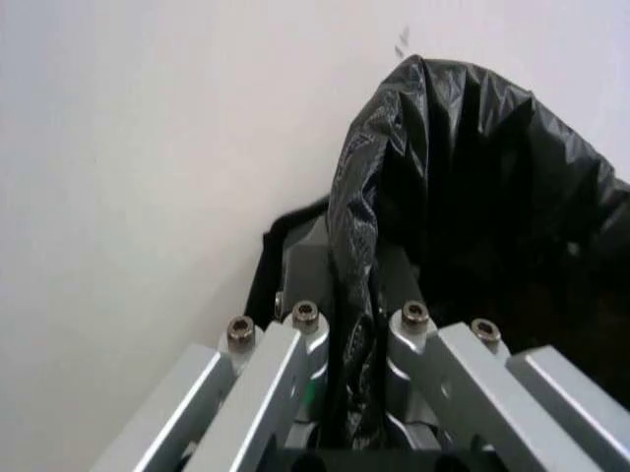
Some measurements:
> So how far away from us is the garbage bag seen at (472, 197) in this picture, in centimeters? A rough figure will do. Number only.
18
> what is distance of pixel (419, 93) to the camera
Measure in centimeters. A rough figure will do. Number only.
13
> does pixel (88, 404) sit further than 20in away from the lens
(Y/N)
N
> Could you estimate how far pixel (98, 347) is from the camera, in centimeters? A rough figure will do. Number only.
32
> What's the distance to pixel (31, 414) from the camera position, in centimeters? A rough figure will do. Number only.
31
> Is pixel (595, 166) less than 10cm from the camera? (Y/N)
N
